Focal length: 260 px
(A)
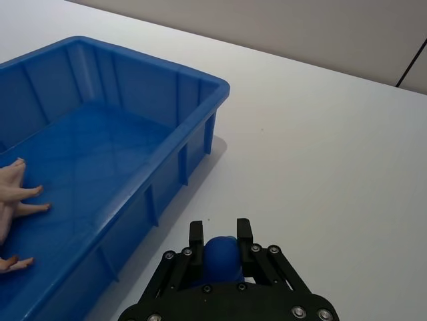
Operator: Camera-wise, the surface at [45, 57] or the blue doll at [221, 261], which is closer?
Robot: The blue doll at [221, 261].
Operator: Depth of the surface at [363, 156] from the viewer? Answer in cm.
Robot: 29.5 cm.
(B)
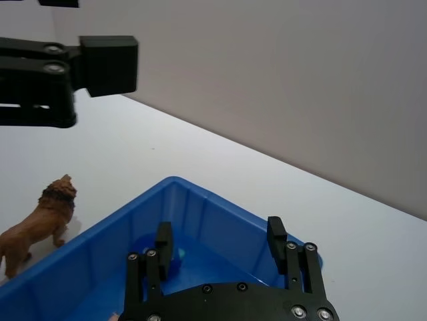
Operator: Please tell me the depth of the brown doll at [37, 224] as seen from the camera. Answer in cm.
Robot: 24.8 cm.
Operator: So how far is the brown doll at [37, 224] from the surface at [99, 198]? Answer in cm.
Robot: 11.3 cm.
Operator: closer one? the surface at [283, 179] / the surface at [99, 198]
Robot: The surface at [99, 198].
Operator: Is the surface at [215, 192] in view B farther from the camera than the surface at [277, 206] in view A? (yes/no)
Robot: Yes.
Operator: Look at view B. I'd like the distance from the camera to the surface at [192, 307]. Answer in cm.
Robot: 8.8 cm.
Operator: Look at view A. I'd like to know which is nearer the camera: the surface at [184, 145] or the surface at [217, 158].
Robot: The surface at [184, 145].
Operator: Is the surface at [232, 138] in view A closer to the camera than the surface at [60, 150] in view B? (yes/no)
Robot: Yes.
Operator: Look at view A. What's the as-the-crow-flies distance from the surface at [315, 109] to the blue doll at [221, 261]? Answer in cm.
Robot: 27.4 cm.
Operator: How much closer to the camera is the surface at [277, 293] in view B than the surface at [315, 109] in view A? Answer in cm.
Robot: 26.0 cm.
